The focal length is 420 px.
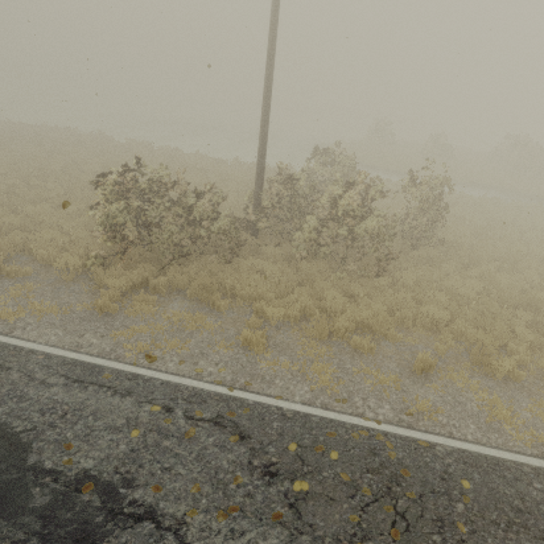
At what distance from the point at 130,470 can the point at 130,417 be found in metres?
1.02

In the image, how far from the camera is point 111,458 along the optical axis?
240 inches

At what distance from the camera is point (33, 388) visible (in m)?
7.36

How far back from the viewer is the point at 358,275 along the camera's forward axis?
1219 centimetres

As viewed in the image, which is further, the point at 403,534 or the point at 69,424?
the point at 69,424

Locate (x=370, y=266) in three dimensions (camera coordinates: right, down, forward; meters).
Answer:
(3.01, -0.18, 12.46)

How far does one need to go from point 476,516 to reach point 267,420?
324cm

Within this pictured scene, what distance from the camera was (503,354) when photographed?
9011 millimetres

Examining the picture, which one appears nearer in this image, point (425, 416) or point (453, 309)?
point (425, 416)

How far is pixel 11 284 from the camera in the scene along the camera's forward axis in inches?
430

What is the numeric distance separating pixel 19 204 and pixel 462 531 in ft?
53.2

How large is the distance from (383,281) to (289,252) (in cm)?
324

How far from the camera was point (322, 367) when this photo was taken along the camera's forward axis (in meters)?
8.31

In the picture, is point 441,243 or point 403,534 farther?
point 441,243

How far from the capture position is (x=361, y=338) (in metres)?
8.86

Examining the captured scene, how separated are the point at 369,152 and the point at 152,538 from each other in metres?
31.1

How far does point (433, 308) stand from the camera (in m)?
10.1

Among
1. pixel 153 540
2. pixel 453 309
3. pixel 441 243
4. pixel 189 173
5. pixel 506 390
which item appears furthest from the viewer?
pixel 189 173

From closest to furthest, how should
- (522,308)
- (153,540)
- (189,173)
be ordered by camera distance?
(153,540) < (522,308) < (189,173)

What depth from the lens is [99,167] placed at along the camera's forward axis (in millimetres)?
21748

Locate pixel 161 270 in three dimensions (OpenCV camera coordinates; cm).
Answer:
(-293, -7, 1209)

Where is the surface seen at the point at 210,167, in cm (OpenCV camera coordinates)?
(-309, -555, 2281)
